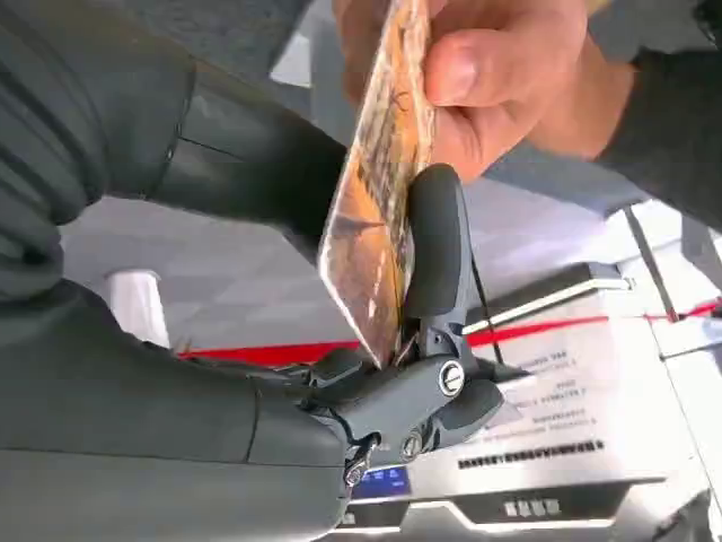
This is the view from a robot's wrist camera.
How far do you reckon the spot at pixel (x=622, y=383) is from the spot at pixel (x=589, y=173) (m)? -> 2.660 m
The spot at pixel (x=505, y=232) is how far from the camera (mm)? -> 3414 mm
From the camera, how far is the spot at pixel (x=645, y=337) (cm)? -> 449.1 cm
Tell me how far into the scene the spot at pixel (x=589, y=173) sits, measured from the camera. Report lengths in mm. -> 2764 mm
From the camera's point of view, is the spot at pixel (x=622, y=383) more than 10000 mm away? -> no
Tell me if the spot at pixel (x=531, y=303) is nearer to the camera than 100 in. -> no
